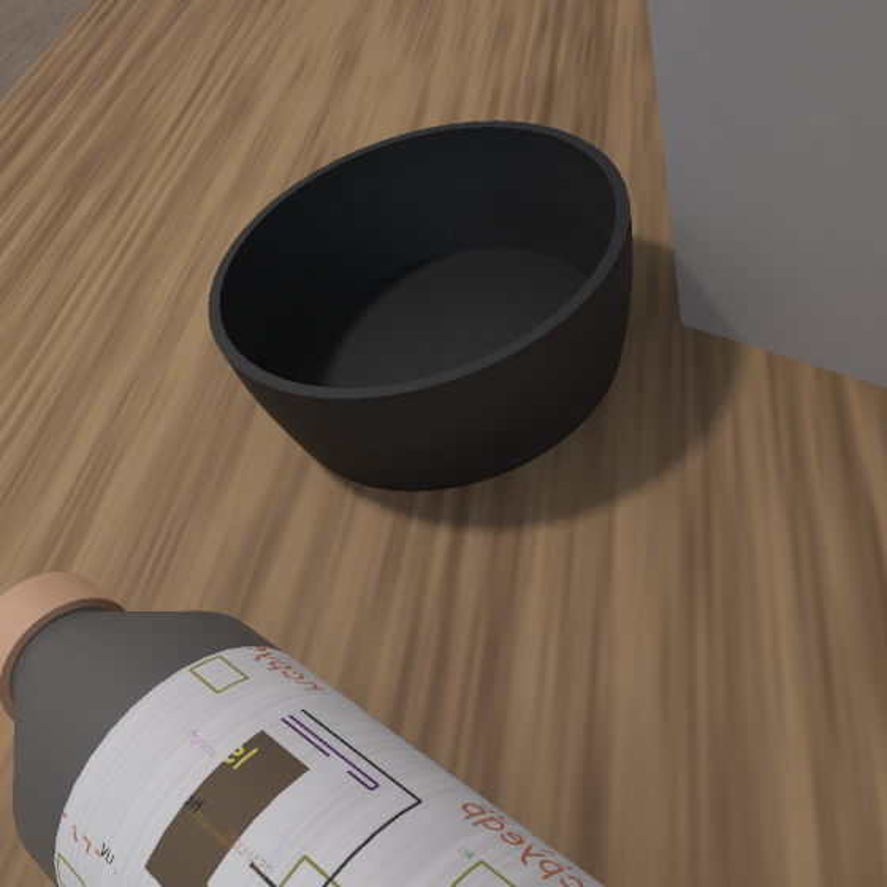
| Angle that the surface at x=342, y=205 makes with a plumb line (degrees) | 6 degrees |
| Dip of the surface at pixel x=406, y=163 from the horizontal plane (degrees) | 86 degrees |
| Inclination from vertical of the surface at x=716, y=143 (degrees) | 0 degrees |
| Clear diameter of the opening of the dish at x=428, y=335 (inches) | 4.1 inches |
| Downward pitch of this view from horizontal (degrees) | 45 degrees |
